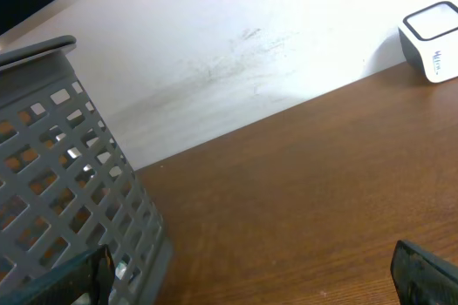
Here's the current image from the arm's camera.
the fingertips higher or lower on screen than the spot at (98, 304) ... Higher.
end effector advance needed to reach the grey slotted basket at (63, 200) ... 6.0in.
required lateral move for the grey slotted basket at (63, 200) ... Left.
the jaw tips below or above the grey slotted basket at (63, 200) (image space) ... Below.
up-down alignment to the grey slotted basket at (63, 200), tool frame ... 3.3in down.
